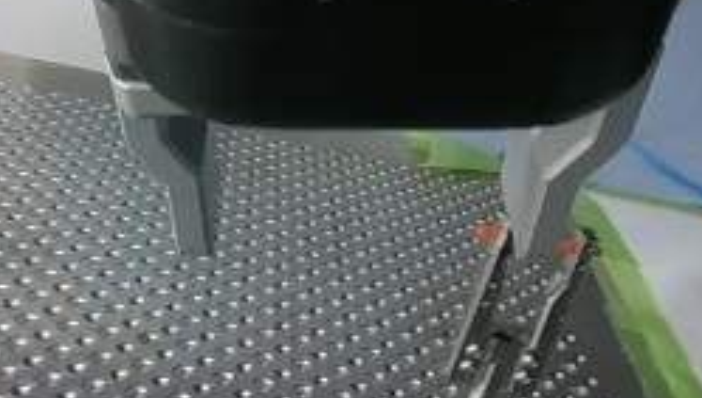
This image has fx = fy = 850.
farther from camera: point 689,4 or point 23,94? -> Point 689,4.
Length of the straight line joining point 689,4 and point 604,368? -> 74.6 cm.
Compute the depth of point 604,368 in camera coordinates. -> 51.9 cm.
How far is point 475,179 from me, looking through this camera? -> 71.6 cm.
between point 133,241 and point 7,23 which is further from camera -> Point 7,23.
